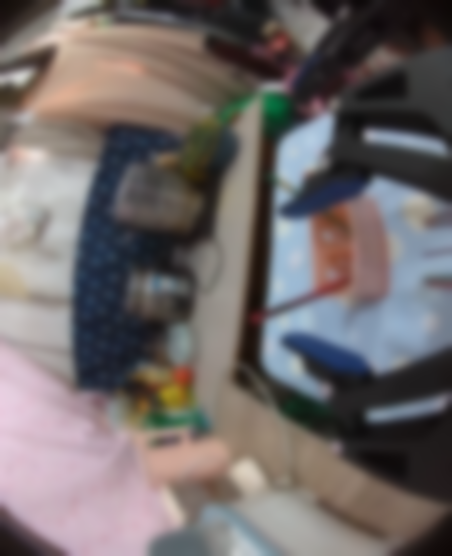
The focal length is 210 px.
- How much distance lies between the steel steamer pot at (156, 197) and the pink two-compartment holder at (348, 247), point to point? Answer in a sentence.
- Measured point to point, the steel steamer pot at (156, 197) and the pink two-compartment holder at (348, 247) are 63.4 centimeters apart.
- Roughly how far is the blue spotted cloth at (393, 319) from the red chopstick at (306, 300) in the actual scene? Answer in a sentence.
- The straight-line distance between the blue spotted cloth at (393, 319) and the red chopstick at (306, 300) is 18.4 centimeters.
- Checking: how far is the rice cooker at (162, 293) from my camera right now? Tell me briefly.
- The rice cooker at (162, 293) sits 77.4 centimeters from the camera.
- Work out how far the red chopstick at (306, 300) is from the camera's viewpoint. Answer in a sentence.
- Relative to the camera, the red chopstick at (306, 300) sits at a depth of 23.6 centimeters.
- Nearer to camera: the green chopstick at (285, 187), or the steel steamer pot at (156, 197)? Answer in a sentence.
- Of the two, the green chopstick at (285, 187) and the steel steamer pot at (156, 197), the one nearest the camera is the green chopstick.
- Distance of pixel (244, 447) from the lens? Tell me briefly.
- The distance between the lens and pixel (244, 447) is 41.6 centimeters.
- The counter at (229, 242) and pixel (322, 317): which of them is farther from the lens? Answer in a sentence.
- Checking the counter at (229, 242) against pixel (322, 317), the farther from the camera turns out to be the counter at (229, 242).
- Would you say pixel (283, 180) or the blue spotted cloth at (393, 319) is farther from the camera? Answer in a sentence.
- Out of pixel (283, 180) and the blue spotted cloth at (393, 319), the one further from the camera is pixel (283, 180).
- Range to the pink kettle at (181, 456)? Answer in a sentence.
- The z-distance from the camera to the pink kettle at (181, 456) is 41.2 centimeters.
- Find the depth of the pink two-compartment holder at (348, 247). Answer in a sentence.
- The pink two-compartment holder at (348, 247) is at a depth of 25.0 centimeters.
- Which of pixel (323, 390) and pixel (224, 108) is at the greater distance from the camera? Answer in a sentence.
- Measured from the camera, the farther of pixel (323, 390) and pixel (224, 108) is pixel (224, 108).
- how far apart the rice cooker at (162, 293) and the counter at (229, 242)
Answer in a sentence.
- The real-world distance between the rice cooker at (162, 293) and the counter at (229, 242) is approximately 31.7 centimeters.
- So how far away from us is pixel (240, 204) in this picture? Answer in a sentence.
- The estimated depth of pixel (240, 204) from the camera is 65.9 centimeters.
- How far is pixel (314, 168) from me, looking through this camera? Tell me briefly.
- The camera is separated from pixel (314, 168) by 43.6 centimeters.
